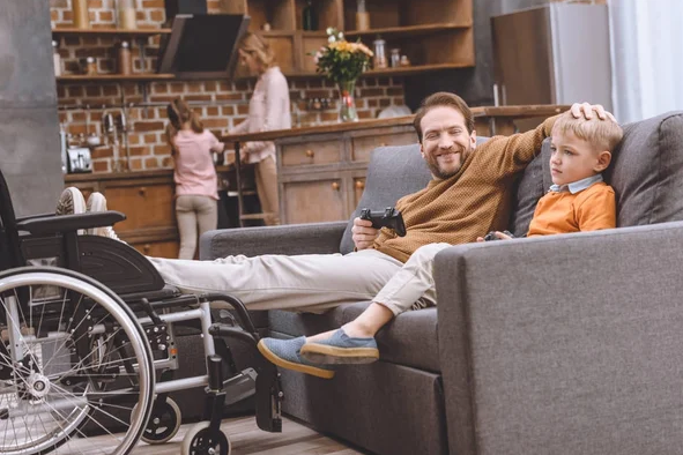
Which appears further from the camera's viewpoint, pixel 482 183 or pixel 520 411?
pixel 482 183

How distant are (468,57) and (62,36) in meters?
2.80

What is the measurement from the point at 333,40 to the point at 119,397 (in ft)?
15.1

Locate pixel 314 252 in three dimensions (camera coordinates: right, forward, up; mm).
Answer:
(-91, 3861, -86)

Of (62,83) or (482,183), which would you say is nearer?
(482,183)

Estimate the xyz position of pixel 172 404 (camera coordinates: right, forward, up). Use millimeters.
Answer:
(-487, 3236, -512)

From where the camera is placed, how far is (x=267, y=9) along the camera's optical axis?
8.07 m

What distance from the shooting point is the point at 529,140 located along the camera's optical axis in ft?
10.3

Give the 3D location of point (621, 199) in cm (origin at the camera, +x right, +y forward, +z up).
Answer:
(68, 274, 7)

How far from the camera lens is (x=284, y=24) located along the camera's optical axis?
7.92 meters

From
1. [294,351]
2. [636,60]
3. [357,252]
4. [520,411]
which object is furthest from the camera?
[636,60]

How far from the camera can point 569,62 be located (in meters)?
7.22

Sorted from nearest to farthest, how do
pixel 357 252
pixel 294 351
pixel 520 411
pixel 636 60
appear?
pixel 520 411 → pixel 294 351 → pixel 357 252 → pixel 636 60

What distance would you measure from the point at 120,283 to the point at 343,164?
3351 millimetres

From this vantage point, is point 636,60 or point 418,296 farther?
point 636,60

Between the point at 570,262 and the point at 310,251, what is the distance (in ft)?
5.21

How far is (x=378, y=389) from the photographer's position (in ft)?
9.17

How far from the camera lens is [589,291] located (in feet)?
7.86

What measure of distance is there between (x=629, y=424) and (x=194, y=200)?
497 cm

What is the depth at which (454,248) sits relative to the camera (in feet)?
7.67

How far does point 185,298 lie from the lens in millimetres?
2846

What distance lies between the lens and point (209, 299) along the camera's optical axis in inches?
114

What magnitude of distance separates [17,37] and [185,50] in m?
2.19
